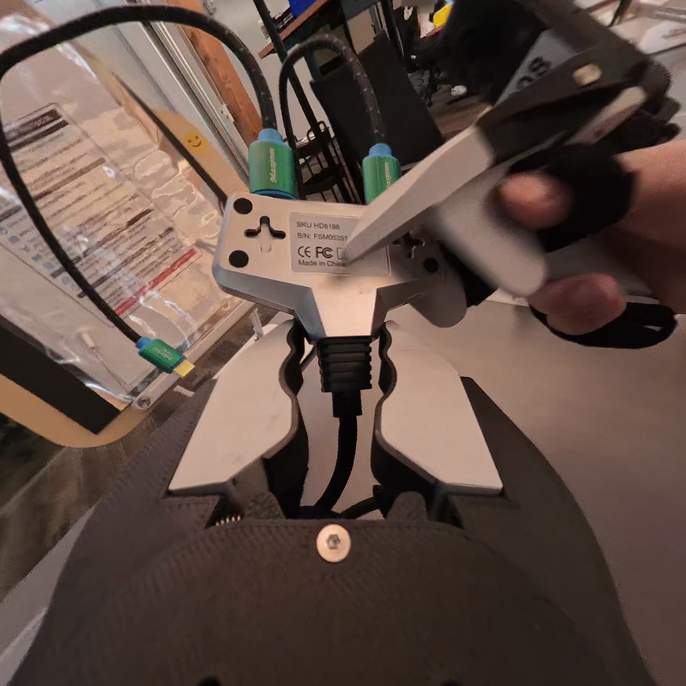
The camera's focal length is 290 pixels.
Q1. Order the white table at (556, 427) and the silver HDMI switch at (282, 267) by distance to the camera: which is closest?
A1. The silver HDMI switch is nearer the lens.

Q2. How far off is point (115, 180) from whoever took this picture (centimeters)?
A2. That's 30.0 centimeters.

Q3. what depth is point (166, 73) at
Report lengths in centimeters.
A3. Its depth is about 305.2 centimeters.

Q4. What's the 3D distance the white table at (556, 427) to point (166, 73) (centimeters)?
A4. I'd say 454.8 centimeters.

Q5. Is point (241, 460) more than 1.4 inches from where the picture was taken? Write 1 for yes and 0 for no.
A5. 1

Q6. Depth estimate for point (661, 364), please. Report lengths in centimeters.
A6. It's about 24.7 centimeters away.

